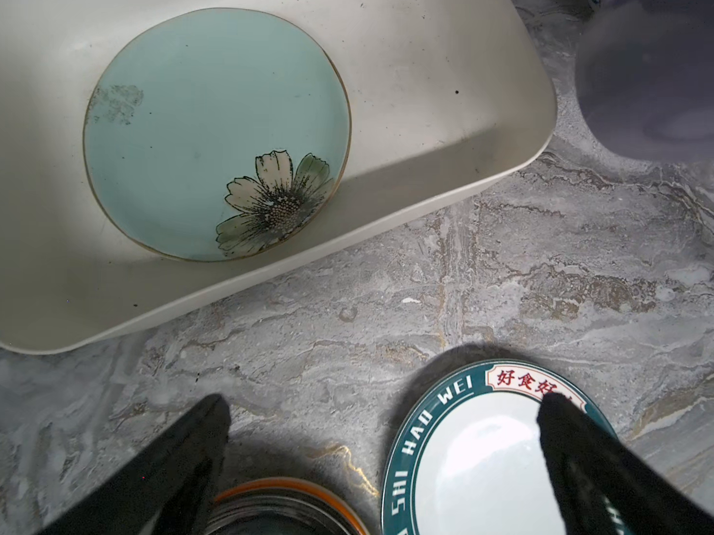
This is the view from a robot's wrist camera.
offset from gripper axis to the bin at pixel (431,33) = 1.8 inches right, 4.2 inches up.
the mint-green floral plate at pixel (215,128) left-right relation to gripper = Left.
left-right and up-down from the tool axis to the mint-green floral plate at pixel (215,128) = 5.5 inches left, 1.5 inches up.
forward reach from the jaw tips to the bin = 11.4 inches.
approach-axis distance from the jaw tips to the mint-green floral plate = 8.6 inches.
